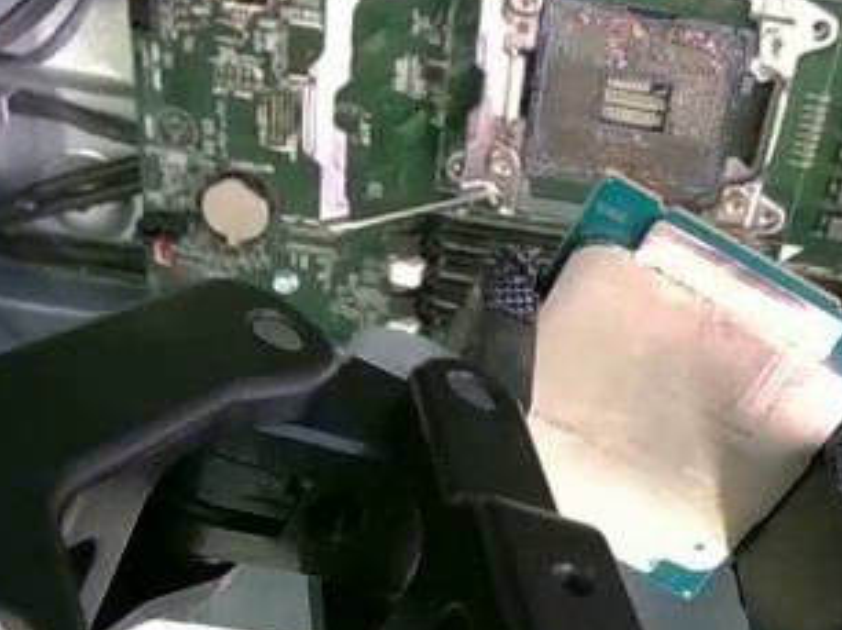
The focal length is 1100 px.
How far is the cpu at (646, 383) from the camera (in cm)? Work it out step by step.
Real span ≈ 4.2 cm
Edges: (535, 319), (802, 472)
Span in the image = sqrt((802 - 535)^2 + (472 - 319)^2) = 308 px
Depth = focal length * real span / span in the image = 1100 * 4.2 / 308 = 15.0 cm
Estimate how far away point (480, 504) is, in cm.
9.1
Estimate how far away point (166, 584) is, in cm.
9.8
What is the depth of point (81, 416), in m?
0.08
